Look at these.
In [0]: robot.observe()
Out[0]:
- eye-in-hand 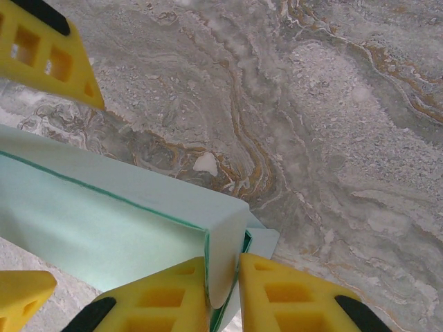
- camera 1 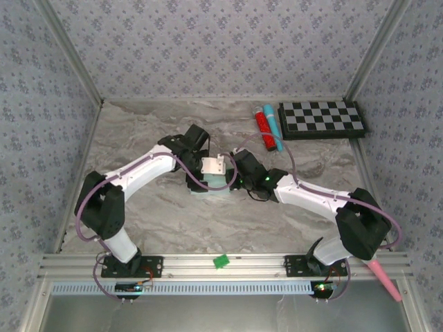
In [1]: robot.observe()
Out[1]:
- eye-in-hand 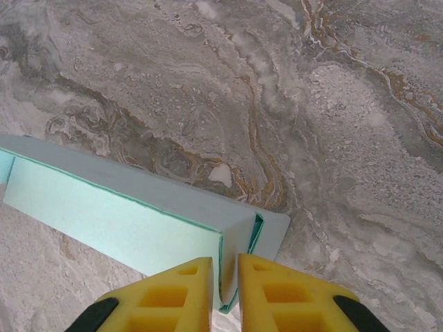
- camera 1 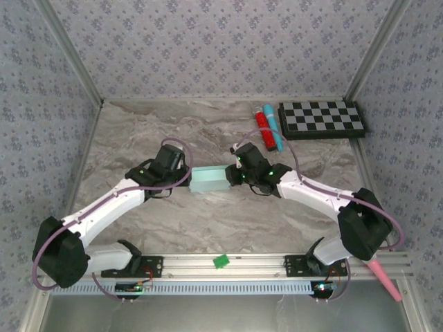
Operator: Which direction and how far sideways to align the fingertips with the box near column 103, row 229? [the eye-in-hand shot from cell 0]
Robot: left 0.049 m
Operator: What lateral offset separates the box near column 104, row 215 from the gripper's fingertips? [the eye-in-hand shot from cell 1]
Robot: left 0.056 m
